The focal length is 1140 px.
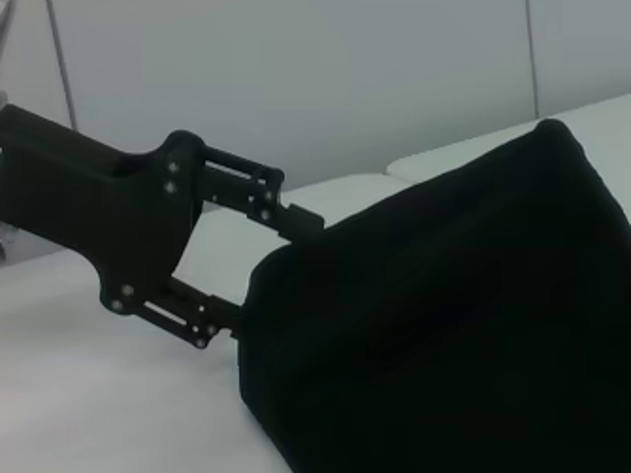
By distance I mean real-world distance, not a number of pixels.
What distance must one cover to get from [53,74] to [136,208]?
0.349m

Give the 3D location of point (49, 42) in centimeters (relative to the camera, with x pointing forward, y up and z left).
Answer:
(81.0, 13.7, 18.6)

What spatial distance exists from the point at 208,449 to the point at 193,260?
0.833ft

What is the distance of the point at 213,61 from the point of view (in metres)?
0.861

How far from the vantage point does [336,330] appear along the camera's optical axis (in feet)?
1.708

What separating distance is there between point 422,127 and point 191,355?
16.36 inches

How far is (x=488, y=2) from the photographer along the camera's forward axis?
941mm

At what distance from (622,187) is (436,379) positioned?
0.993ft

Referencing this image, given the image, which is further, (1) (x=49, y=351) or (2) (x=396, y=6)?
(2) (x=396, y=6)

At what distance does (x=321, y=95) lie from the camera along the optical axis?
90.3cm

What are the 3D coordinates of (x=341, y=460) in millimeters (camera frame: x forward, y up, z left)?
(460, -88, -11)

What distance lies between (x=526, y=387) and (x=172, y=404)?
0.537 ft

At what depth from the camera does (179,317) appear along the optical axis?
0.533 metres

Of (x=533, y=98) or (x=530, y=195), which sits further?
(x=533, y=98)

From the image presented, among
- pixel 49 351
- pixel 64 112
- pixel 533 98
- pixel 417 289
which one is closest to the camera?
pixel 417 289

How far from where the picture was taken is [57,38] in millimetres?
812

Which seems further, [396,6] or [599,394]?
[396,6]

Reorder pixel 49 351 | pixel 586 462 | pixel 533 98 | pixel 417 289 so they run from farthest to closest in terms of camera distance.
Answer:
pixel 533 98, pixel 49 351, pixel 417 289, pixel 586 462

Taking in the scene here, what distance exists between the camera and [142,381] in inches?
22.49

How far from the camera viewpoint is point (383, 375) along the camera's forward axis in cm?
52.3

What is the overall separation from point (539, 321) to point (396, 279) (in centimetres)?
6.9

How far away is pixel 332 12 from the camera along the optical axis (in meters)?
0.887

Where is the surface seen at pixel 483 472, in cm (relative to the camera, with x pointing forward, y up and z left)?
(43.9, -8.9, -6.4)
